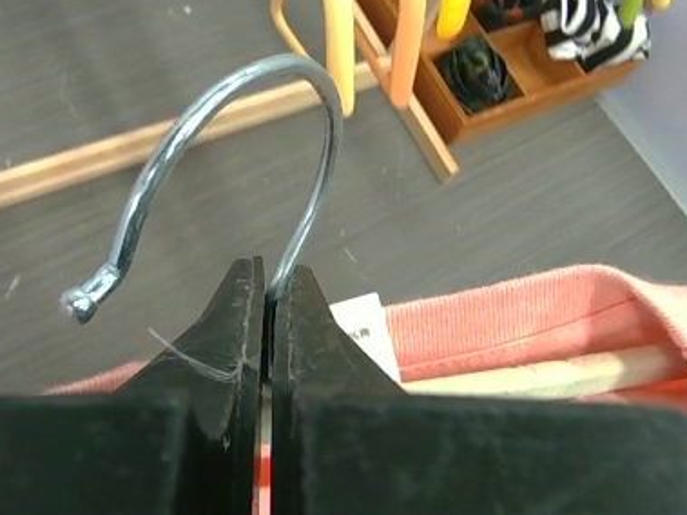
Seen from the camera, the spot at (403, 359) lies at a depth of 6.4 inches.
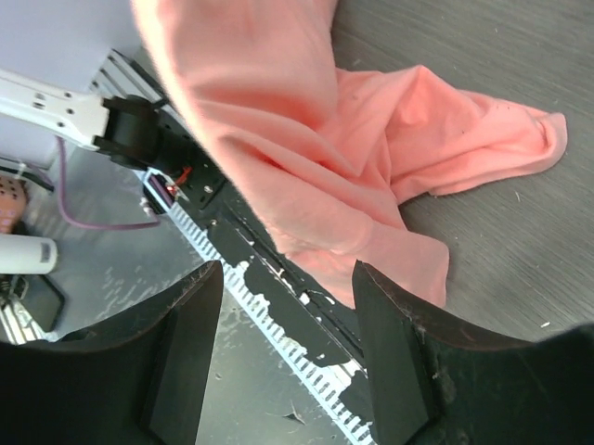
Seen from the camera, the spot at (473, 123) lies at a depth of 13.2 inches.
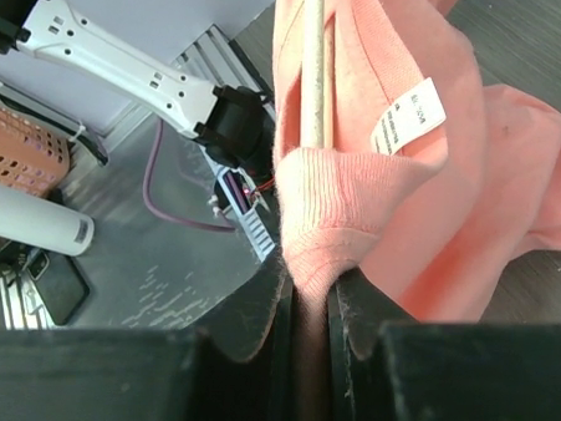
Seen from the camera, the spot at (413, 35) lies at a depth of 8.2 inches.
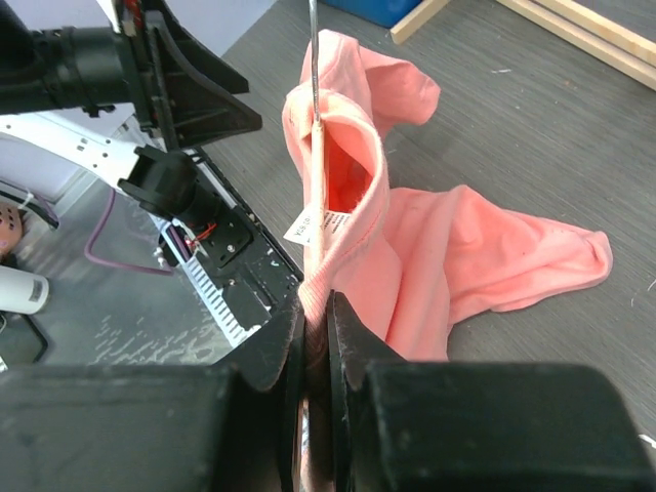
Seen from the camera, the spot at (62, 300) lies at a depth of 27.2 inches.
